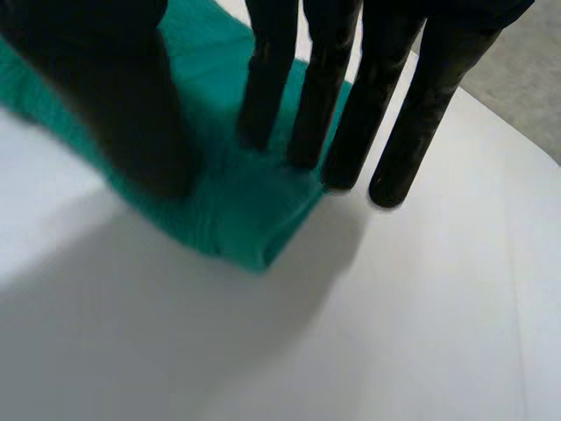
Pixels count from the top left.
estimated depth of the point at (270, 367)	11.9 cm.
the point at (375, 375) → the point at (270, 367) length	4.7 cm.
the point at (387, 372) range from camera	14.0 cm.
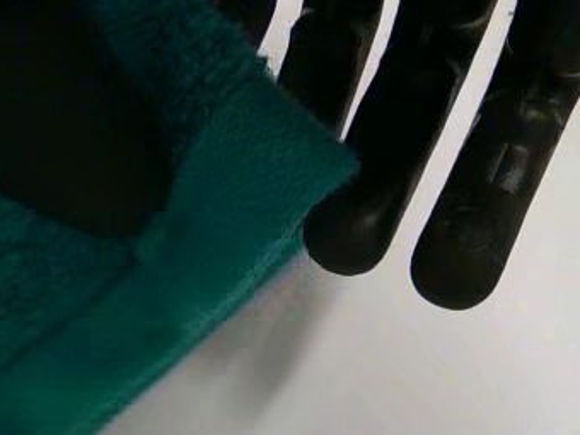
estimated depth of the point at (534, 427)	25.9 cm.
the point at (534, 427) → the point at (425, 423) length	6.8 cm.
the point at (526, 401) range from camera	26.2 cm.
